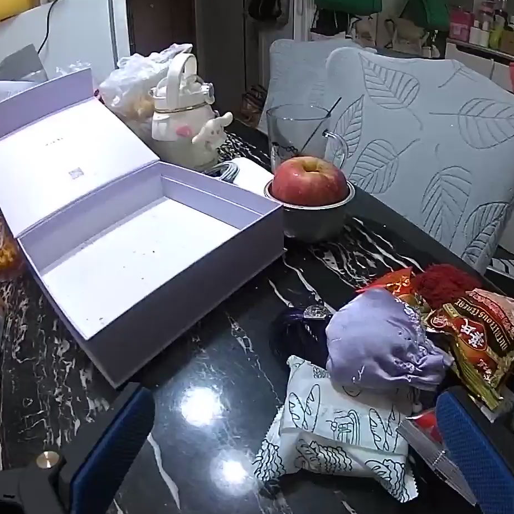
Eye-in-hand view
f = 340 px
> the lilac cloth pouch at pixel <378, 346>, width
No need to be exact.
~6 cm
> Which object, the lilac cloth pouch at pixel <378, 346> or the metal bowl, has more distance to the camera?
the metal bowl
> I need the actual distance from the lilac cloth pouch at pixel <378, 346> to the metal bowl at pixel <304, 222>, not the on-screen one. No need to be exact.
~20 cm
